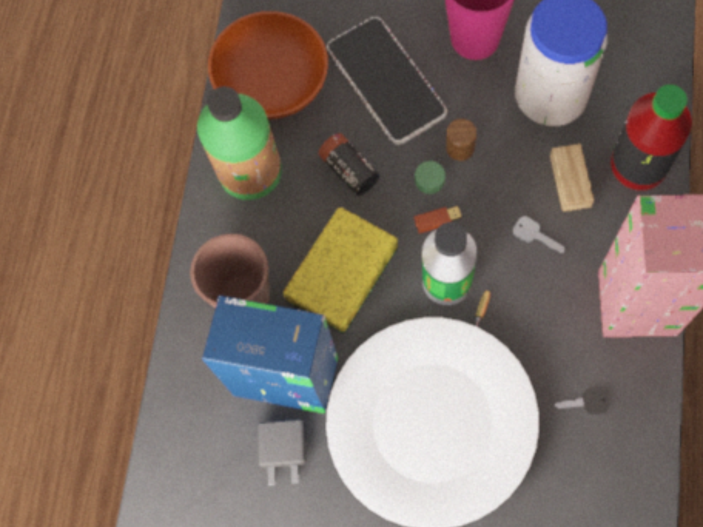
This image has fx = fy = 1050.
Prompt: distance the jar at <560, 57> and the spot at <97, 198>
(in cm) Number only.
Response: 122.2

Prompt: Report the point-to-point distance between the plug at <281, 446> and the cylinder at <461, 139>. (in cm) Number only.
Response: 35.8

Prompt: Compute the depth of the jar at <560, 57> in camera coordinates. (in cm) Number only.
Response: 99.0

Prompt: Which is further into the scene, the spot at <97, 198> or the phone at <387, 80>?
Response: spot at <97, 198>

